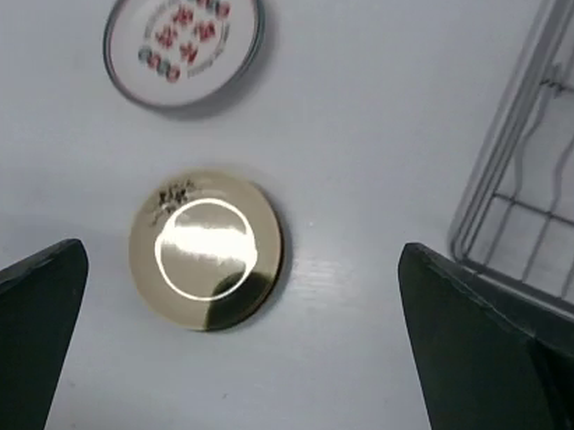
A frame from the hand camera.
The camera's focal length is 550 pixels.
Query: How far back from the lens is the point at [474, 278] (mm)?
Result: 117 millimetres
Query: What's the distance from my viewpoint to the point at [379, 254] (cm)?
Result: 49.9 centimetres
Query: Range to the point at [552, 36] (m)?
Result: 0.497 metres
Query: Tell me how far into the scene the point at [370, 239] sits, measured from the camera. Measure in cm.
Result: 50.3 centimetres
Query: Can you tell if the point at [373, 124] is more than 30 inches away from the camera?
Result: no
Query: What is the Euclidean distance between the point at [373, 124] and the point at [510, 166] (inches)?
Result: 5.0 inches
